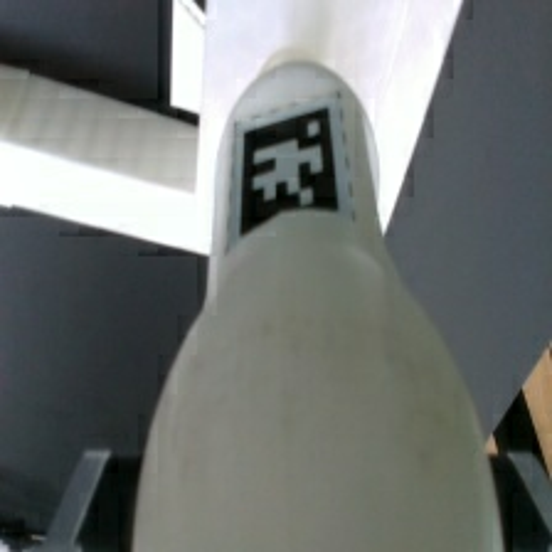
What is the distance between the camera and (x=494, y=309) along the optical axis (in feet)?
0.862

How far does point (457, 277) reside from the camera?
0.249 meters

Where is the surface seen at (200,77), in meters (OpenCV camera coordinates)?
(-0.035, -0.049, 0.174)

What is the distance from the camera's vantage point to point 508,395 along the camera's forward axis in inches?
12.00

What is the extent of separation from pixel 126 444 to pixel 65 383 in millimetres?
57

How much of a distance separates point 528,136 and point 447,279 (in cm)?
6.5

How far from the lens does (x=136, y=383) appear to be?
0.914 ft

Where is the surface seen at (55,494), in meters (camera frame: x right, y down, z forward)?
(-0.194, 0.108, 0.338)

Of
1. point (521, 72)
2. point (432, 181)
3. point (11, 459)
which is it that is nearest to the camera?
point (521, 72)

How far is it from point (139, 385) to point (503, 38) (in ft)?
0.827

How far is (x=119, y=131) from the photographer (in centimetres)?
17.5

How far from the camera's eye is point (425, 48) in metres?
0.150

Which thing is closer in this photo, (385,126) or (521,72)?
(385,126)

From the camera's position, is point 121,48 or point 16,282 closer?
point 121,48

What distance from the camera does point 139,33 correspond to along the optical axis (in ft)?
0.574

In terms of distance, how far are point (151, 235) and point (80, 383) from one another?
13.2 centimetres

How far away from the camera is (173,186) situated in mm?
175
